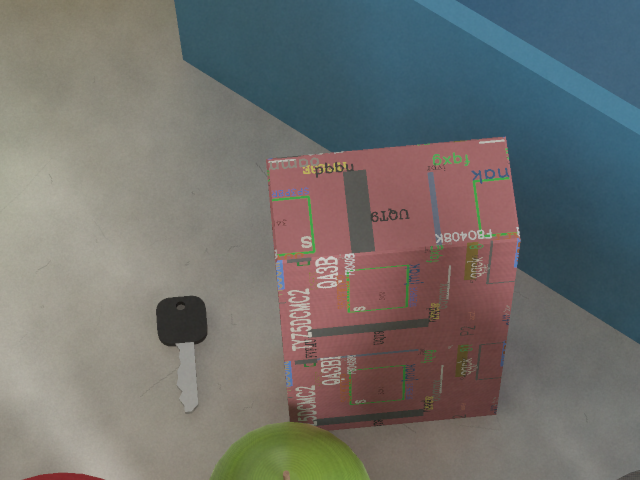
[request] Which of the box at (394, 281) and the key at (184, 338) is at the front, depth-wise?
[reply] the box
[request] Farther one, the spot at (503, 245) or the spot at (232, 189)?
[reply] the spot at (232, 189)
[request] From this vantage point, how far off is the spot at (443, 135)? Report lengths in inches.
[reply] 37.3 inches
[request] the spot at (497, 154) vs the spot at (542, 253), which is further away
[reply] the spot at (542, 253)
[request] Please estimate how far the box at (394, 281) lies from the key at (184, 338). Report lengths in inches.
[reply] 6.8 inches
[request] Depth reading at the spot at (151, 199)? Report lengths in inches.
[reply] 40.4 inches
[request] Estimate the camera's range to the spot at (232, 270). Report lengths in inches.
[reply] 39.8 inches
